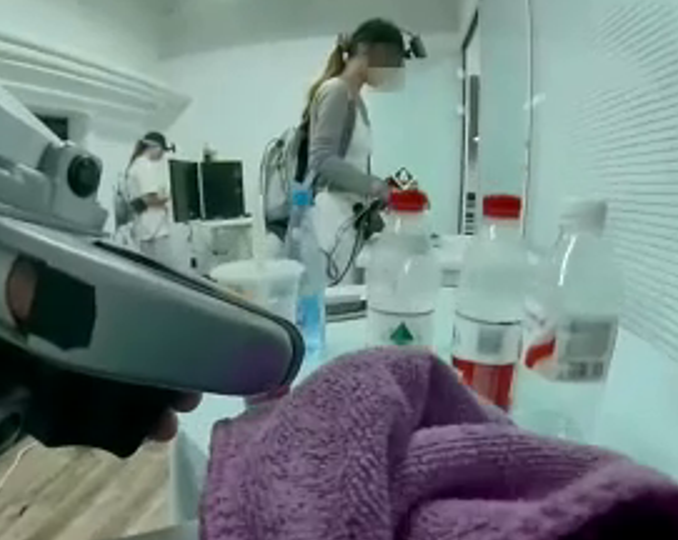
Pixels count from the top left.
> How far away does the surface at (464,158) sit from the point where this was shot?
369.7 cm.
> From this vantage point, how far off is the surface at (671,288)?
61.3 cm.
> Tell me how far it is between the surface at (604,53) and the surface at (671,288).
71.7 cm.
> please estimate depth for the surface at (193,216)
342.3 cm.
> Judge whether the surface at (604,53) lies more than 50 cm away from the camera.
Yes.
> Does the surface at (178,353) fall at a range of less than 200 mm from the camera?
Yes.
